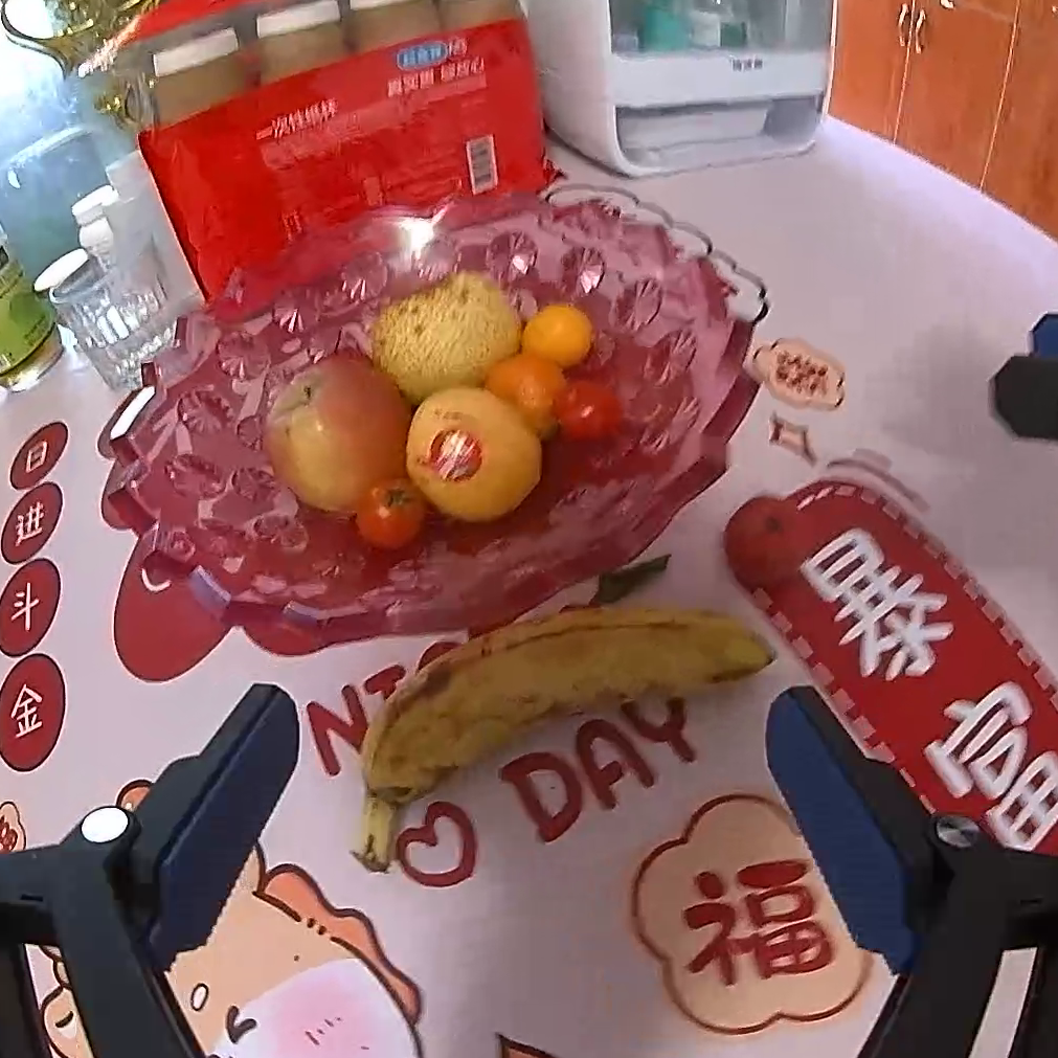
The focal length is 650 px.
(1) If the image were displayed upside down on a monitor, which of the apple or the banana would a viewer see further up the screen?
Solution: The banana.
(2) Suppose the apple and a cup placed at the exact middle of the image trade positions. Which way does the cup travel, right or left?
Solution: Left.
